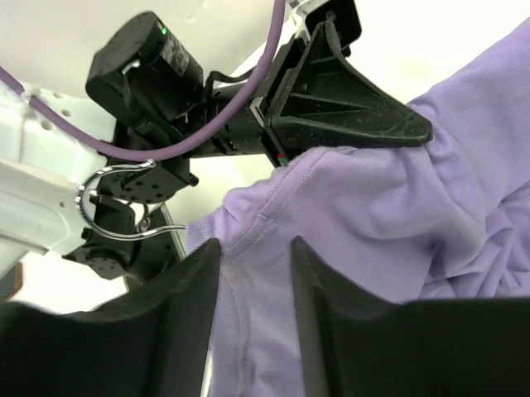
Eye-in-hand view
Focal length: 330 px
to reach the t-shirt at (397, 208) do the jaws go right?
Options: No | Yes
Yes
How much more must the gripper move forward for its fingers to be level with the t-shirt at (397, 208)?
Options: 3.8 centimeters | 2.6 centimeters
2.6 centimeters
